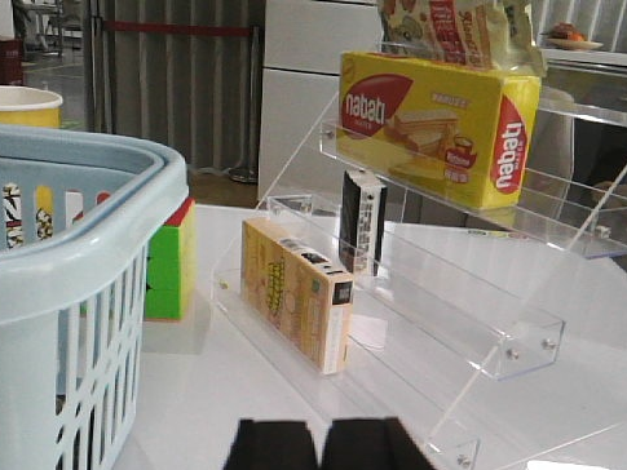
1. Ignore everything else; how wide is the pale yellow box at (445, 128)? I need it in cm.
9.2
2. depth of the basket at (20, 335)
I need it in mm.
219
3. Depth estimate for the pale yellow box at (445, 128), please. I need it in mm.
467
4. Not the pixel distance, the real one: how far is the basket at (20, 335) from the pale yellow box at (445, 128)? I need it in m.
0.346
